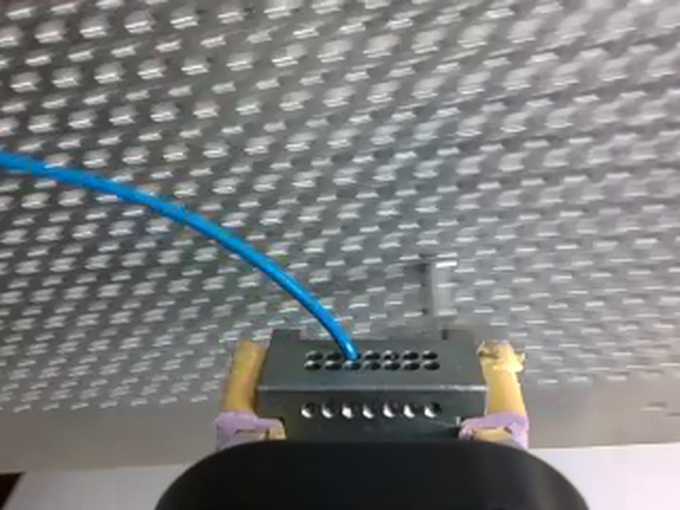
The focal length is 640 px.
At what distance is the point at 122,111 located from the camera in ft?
0.993

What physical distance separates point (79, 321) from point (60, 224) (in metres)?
0.068

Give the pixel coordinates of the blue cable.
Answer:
[177, 217]

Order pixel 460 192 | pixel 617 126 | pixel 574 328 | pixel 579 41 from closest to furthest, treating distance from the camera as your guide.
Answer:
pixel 579 41, pixel 617 126, pixel 460 192, pixel 574 328

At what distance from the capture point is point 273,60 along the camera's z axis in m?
0.284

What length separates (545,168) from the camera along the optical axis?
0.304 m

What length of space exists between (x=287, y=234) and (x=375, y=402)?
22.9 centimetres

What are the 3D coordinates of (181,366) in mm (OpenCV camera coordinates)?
(-97, 69, 398)

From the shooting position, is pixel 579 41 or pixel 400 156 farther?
pixel 400 156

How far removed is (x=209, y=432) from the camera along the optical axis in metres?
0.432

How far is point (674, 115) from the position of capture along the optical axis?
284 mm

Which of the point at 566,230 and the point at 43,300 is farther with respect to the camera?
the point at 43,300

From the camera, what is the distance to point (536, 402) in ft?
1.304

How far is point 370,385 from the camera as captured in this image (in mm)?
111

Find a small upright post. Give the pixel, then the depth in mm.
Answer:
[434,285], 340 mm

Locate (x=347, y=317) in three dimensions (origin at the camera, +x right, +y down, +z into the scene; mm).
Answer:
(4, 36, 366)

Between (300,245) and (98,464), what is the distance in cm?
24.6

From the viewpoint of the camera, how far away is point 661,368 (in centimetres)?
37.5

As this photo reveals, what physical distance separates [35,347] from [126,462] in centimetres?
11.3
